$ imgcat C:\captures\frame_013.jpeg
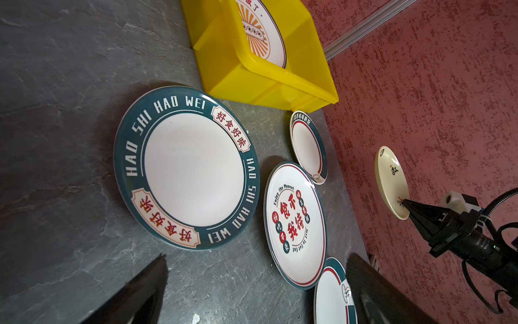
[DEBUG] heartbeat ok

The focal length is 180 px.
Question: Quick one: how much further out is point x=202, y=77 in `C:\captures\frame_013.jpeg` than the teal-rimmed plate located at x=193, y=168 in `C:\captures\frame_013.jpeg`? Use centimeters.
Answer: 4.9 centimeters

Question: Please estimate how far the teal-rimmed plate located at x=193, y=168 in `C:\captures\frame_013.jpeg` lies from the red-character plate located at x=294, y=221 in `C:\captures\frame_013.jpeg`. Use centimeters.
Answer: 21.9 centimeters

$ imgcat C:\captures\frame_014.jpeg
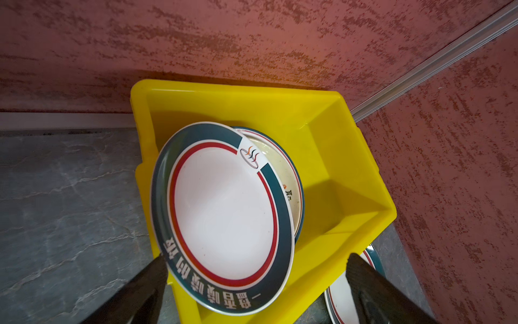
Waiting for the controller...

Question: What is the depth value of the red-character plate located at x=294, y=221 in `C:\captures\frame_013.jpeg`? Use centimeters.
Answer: 34.6 centimeters

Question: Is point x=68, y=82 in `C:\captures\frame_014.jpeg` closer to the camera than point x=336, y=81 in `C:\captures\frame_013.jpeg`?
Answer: yes

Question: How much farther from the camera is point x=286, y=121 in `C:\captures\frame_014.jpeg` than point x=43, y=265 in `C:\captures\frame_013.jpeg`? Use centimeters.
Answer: 24.7 centimeters

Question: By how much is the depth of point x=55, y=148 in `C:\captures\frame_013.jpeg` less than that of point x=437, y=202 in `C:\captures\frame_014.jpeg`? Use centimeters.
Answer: 33.3 centimeters

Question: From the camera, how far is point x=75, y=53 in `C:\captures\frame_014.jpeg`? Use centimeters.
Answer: 17.2 centimeters

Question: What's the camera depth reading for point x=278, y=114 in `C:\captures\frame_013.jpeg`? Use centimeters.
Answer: 42.4 centimeters

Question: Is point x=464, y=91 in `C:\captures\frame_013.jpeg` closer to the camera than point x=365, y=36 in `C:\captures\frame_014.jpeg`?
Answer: no

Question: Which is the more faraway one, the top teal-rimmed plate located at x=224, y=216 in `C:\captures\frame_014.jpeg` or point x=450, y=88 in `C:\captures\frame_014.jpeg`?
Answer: point x=450, y=88 in `C:\captures\frame_014.jpeg`

